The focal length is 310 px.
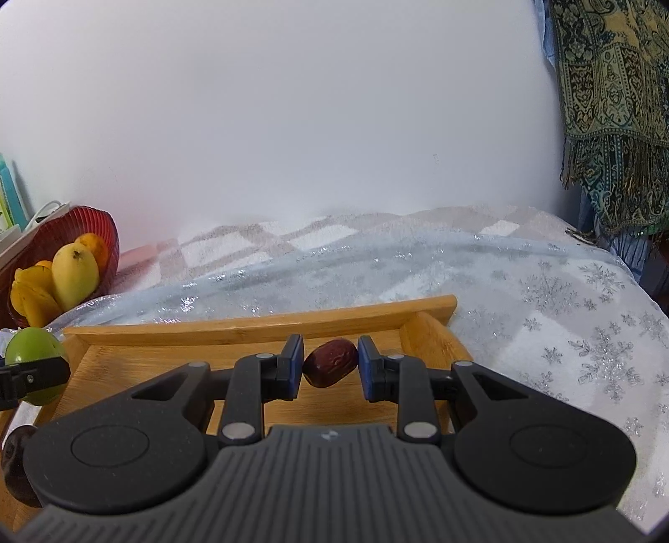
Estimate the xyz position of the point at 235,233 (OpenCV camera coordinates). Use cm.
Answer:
(-15.0, -5.2, 47.1)

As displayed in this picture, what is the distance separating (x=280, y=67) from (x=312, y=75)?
0.05 m

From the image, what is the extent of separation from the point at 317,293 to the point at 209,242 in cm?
24.3

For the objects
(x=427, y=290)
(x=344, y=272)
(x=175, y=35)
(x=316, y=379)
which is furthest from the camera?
(x=175, y=35)

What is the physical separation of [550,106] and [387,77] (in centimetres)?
28.9

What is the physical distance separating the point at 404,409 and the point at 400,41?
46.3 cm

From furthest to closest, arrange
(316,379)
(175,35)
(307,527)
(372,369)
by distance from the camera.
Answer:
(175,35)
(316,379)
(372,369)
(307,527)

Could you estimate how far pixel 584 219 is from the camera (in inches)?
16.27

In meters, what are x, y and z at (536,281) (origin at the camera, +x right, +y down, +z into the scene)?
(0.198, 0.015, 0.255)

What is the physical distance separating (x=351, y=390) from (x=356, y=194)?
14.20 inches

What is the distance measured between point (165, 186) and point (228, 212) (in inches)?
5.06

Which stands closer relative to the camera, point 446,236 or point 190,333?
point 190,333

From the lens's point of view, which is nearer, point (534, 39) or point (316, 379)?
point (316, 379)

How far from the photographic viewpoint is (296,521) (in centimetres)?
3.4

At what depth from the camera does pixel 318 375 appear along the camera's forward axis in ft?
0.42

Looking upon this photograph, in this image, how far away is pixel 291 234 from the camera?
435 millimetres

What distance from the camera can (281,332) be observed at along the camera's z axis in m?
0.22

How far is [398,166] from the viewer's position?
1.504 ft

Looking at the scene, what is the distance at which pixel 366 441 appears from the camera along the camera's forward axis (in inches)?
2.12

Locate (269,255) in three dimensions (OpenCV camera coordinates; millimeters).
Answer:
(-76, -14, 380)

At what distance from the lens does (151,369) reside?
0.21 meters

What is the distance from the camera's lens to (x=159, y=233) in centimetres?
52.8
